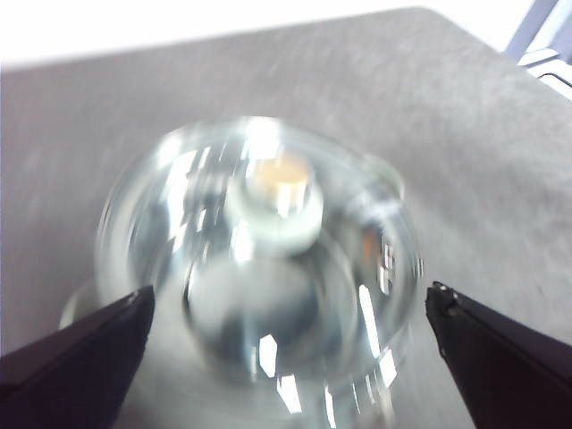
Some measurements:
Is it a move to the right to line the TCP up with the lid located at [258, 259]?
No.
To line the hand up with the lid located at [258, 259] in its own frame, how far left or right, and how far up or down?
37 millimetres to the left, 130 millimetres down.
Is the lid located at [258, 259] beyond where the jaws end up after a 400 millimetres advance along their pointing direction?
No.
